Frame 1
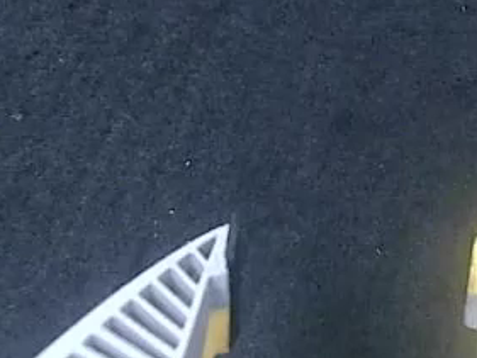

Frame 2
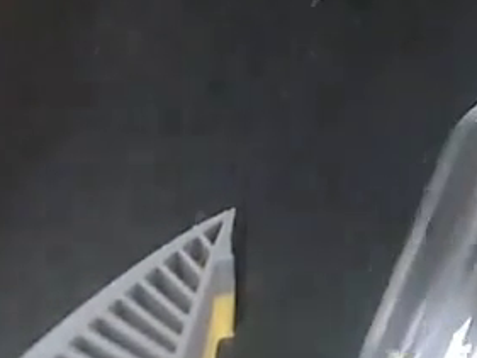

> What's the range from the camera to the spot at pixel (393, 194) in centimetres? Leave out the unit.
19
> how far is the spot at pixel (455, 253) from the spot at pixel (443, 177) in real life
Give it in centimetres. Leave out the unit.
2
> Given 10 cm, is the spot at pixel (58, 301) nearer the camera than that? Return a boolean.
false
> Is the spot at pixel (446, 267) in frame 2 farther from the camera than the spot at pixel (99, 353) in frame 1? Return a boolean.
true
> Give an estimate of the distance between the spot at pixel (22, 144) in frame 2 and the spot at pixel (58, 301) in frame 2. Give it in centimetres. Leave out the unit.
4
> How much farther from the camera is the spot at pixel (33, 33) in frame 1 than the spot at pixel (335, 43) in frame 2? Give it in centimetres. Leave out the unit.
3
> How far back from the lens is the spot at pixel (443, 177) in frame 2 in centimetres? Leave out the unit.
18
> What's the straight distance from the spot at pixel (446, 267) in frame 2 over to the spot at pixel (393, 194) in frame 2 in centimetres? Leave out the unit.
2
